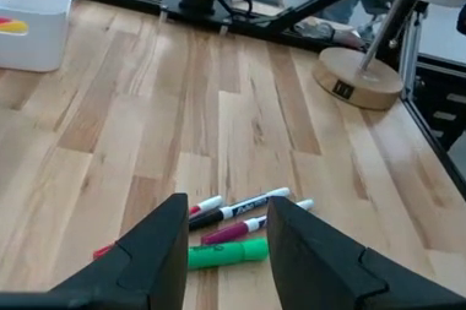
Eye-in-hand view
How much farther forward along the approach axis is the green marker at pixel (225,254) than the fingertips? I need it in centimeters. 18.8 centimeters
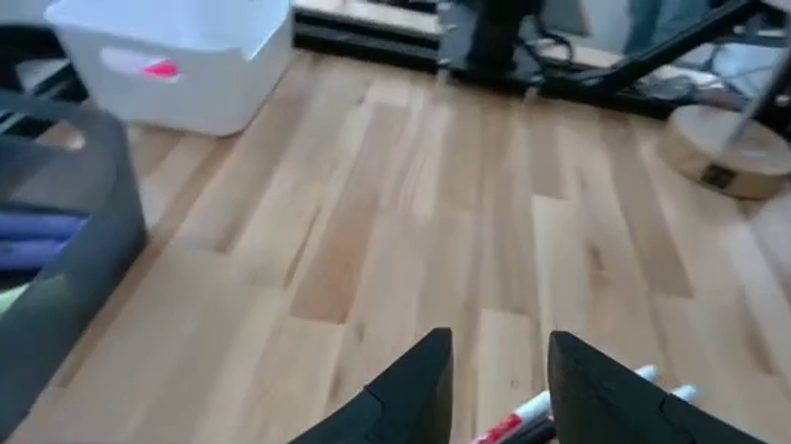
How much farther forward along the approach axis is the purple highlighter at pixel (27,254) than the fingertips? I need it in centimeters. 17.2 centimeters
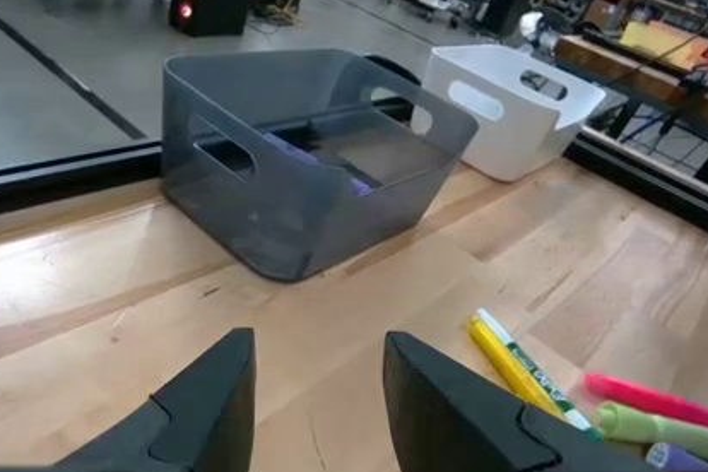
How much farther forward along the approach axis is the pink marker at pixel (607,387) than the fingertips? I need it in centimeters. 17.8 centimeters
